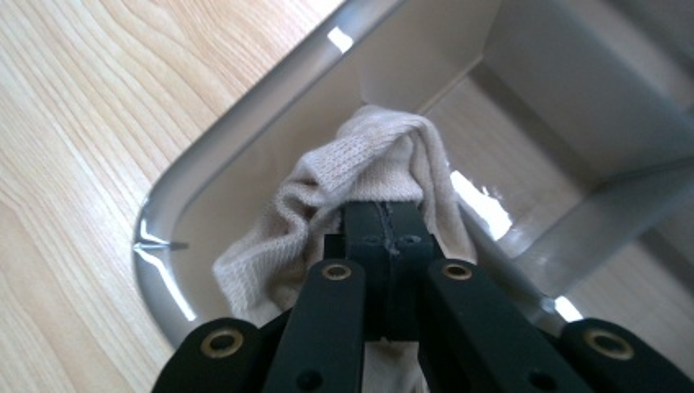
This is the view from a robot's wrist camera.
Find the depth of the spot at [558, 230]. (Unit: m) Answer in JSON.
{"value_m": 0.135}
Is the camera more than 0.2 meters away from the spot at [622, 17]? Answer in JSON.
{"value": false}
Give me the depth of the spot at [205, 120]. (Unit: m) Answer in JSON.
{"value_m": 0.164}
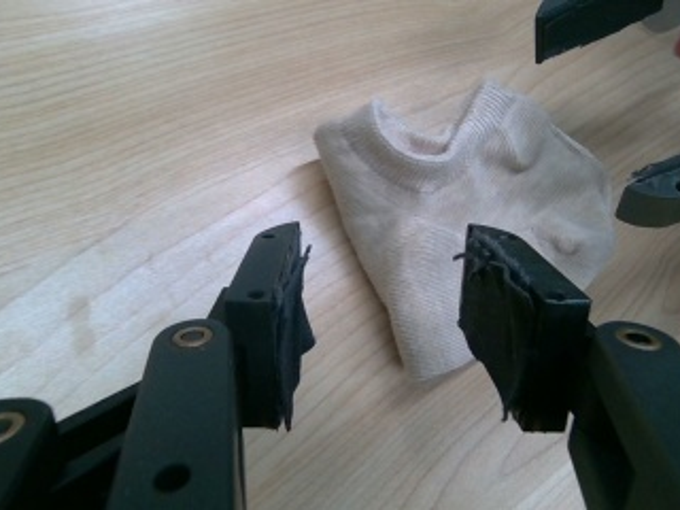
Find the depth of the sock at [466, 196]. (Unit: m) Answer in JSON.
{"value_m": 0.157}
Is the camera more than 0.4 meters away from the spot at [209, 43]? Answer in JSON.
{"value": false}
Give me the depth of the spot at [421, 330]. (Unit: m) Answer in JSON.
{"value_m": 0.143}
